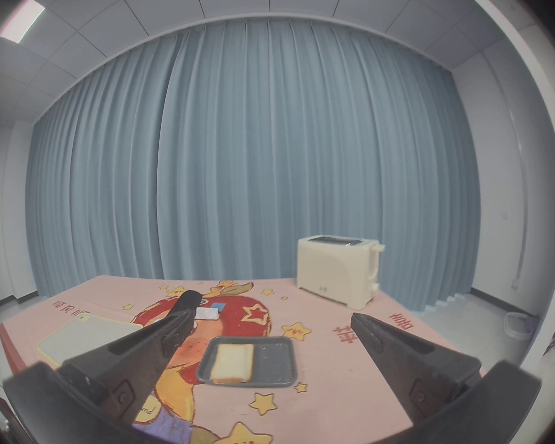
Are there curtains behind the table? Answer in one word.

Yes

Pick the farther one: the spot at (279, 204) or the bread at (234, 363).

The spot at (279, 204), I'd say.

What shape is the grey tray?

Rectangular with rounded corners

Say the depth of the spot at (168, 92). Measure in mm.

That's 953 millimeters.

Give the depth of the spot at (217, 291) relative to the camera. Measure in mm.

That's 501 millimeters.

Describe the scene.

A table with a pink cartoon-print cover holds a cream toaster, a grey tray with a slice of bread, and a flat pale board. Dark gripper parts show at the lower edges of the view. Blue-grey curtains hang across the back of the room.

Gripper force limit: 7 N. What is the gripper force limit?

The gripper force limit is 7 N.

